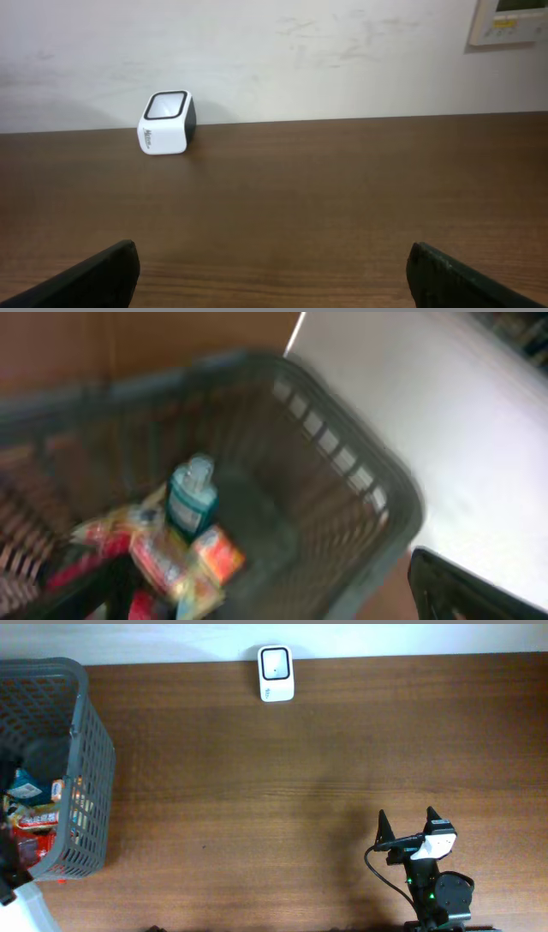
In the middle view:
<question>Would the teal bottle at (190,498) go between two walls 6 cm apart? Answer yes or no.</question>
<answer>no</answer>
